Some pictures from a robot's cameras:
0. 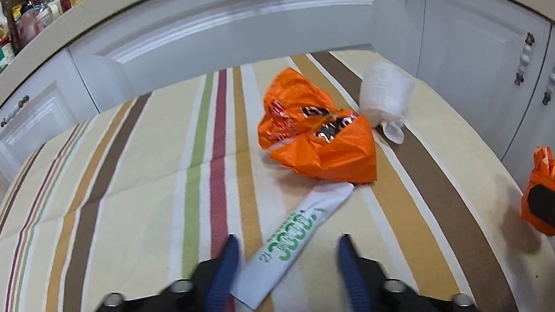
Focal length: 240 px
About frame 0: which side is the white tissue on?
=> right
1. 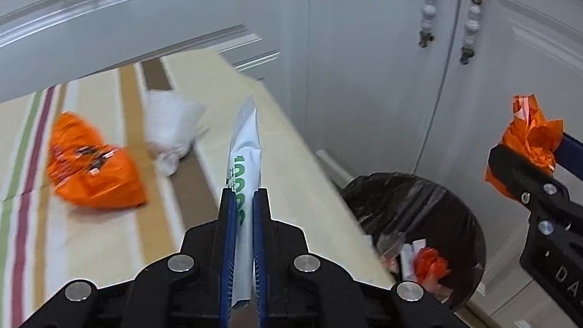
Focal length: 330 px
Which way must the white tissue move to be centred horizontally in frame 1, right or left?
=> right
